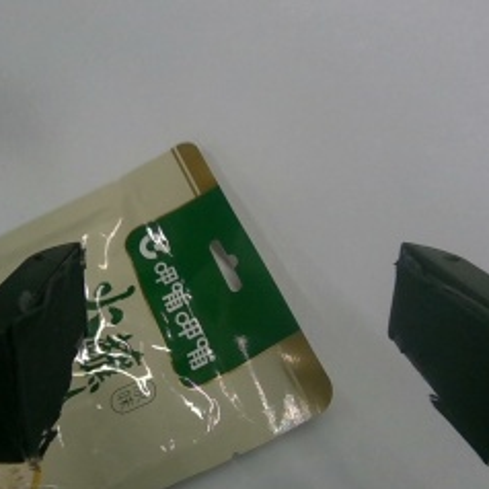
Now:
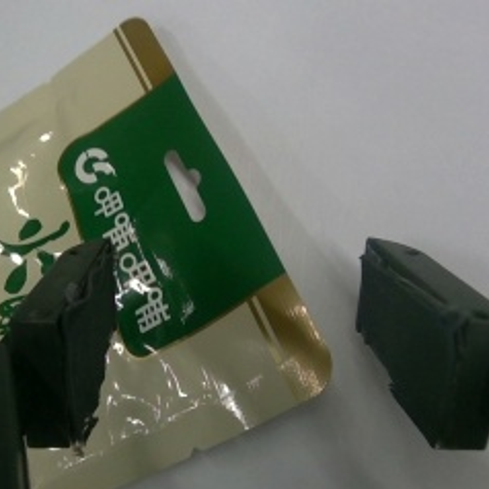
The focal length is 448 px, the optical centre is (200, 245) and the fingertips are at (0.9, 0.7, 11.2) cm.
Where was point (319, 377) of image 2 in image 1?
[324, 399]
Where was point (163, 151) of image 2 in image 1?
[208, 239]
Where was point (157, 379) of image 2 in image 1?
[202, 403]
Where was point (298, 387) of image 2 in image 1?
[309, 406]
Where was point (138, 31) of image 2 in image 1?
[190, 152]
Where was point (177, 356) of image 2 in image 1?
[220, 387]
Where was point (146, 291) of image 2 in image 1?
[195, 340]
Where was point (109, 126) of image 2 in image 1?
[166, 218]
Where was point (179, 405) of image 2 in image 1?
[219, 423]
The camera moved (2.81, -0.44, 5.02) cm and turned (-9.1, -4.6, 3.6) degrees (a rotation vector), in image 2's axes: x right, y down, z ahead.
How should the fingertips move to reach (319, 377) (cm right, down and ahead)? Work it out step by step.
Match in image 1: (324, 399)
Lens distortion: small
Corrected for the turn = (324, 399) rotated by (9.1, 4.6, -3.6) degrees = (365, 317)
Parallax in y = 317 - 377 = -60 px
Pixels from centre = 317 - 245 = 72 px
Depth = (focal length * move down - pixels from centre * move ahead) / parallax = (448 * (-0.44) - 72 * 5.02) / (-60) = (-197.12 - 361.44) / (-60) = -558.56 / (-60) = 9.3 cm
Right of the camera = (x - centre x) * depth / focal length = (319 - 200) * 9.3 / 448 = 2.5 cm
Down from the camera = (y - centre y) * depth / focal length = (377 - 245) * 9.3 / 448 = 2.7 cm
From the fingertips = (right, down, depth) - fingertips = (2.5, 2.7, 9.3) - (0.9, 0.7, 11.2) = (1.6, 2.0, -1.9) cm
Between the fingers? maybe
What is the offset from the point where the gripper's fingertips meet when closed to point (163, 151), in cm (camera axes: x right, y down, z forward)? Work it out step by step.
Match in image 1: (208, 239)
Lens distortion: small
Corrected for the turn = (208, 239) rotated by (9.1, 4.6, -3.6) degrees = (242, 165)
Parallax in x = 242 - 163 = 79 px
Pixels from centre = 242 - 200 = 42 px
Depth = (focal length * move right - pixels from centre * move ahead) / parallax = (448 * 2.81 - 42 * 5.02) / 79 = (1258.88 - 210.84) / 79 = 1048.04 / 79 = 13.3 cm
Right of the camera = (x - centre x) * depth / focal length = (163 - 200) * 13.3 / 448 = -1.1 cm
Down from the camera = (y - centre y) * depth / focal length = (151 - 245) * 13.3 / 448 = -2.8 cm
From the fingertips = (right, down, depth) - fingertips = (-1.1, -2.8, 13.3) - (0.9, 0.7, 11.2) = (-2.0, -3.5, 2.1) cm
Between the fingers? no
